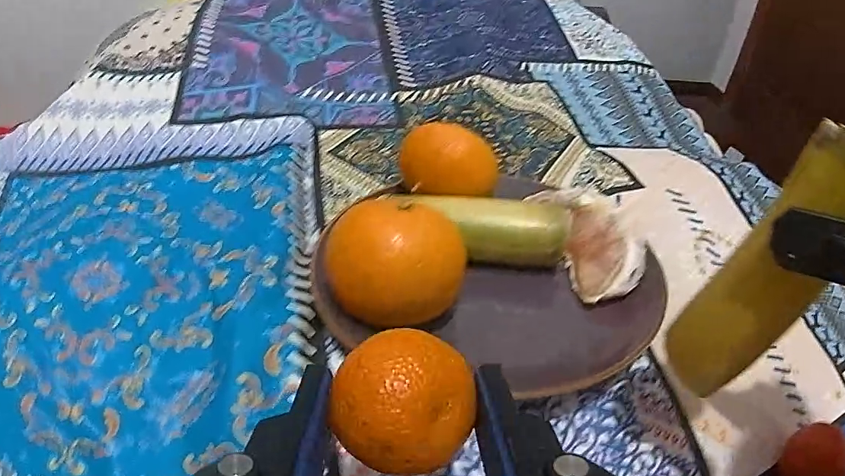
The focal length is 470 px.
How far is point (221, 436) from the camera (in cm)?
18.0
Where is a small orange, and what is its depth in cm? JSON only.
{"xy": [402, 398], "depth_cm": 9.9}
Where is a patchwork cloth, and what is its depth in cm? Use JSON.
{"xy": [106, 308], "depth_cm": 20.8}
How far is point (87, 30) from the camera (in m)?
0.922
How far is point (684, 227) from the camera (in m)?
0.295
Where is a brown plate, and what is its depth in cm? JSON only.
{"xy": [525, 322], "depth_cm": 23.4}
